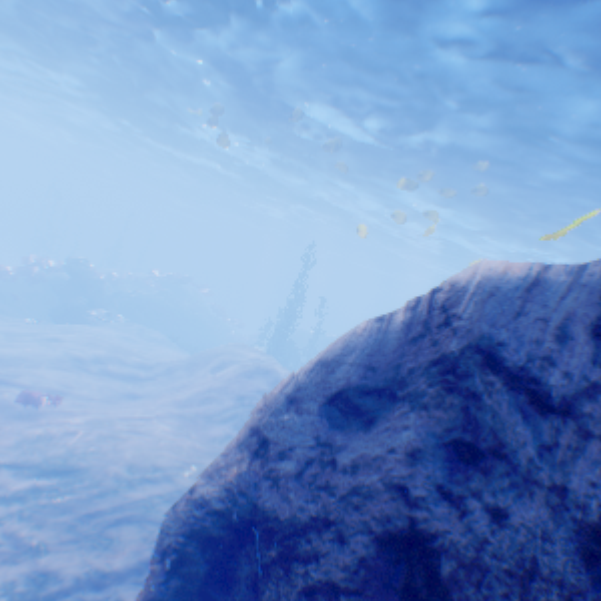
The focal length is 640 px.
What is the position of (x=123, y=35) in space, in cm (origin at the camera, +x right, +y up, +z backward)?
(-655, 983, -2344)

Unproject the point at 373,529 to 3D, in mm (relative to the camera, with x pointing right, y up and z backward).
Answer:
(539, -1689, -4777)

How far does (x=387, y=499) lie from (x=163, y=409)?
13.9m

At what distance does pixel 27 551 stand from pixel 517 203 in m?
24.3

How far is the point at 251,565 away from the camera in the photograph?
5835 mm

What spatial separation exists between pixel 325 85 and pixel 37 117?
3959 centimetres

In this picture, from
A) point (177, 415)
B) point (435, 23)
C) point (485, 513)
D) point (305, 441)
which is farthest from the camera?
point (177, 415)

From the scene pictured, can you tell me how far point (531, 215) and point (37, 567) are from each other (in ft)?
84.9

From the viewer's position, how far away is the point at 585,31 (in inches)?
511

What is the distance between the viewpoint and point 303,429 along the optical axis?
5.92m

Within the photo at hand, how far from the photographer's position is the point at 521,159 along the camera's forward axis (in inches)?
871

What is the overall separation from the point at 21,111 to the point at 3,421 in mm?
43651

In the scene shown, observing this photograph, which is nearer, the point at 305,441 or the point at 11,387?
the point at 305,441

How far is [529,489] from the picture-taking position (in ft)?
13.2

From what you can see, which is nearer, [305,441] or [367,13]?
[305,441]

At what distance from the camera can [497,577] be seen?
3.93 m

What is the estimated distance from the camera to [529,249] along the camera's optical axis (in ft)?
123

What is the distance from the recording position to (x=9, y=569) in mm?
9286

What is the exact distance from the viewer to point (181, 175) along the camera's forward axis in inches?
2298

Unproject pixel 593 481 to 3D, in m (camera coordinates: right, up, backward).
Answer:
(1.70, -1.05, -3.75)

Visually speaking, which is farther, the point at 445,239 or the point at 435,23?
the point at 445,239

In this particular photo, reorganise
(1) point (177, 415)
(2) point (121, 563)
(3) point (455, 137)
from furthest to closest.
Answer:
(3) point (455, 137), (1) point (177, 415), (2) point (121, 563)

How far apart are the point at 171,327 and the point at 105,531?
33.5m
